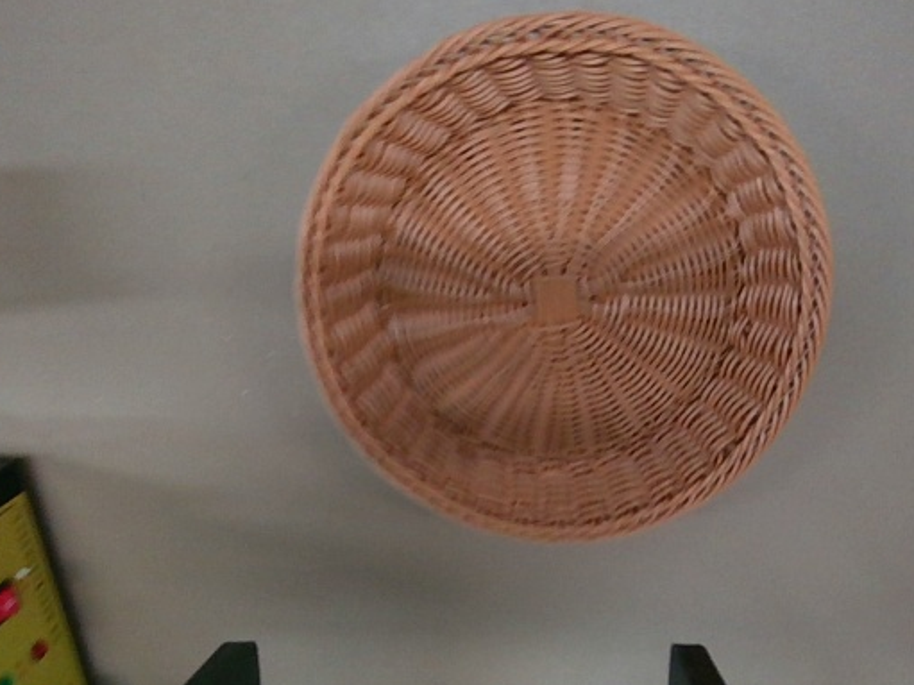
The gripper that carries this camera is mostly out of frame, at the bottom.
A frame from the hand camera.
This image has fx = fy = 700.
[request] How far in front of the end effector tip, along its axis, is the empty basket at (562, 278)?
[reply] 26.9 cm
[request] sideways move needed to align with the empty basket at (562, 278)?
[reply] right by 3.8 cm
